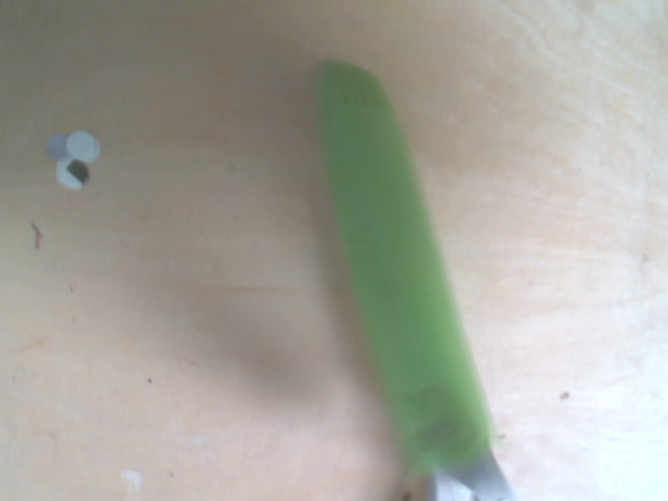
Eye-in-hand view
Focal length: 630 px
1. Give a pixel on the blurred green bar, and its distance along the optical axis in m. Answer "N/A" if you can't see it.
(396, 303), 0.18 m
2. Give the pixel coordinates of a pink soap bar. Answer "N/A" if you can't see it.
N/A
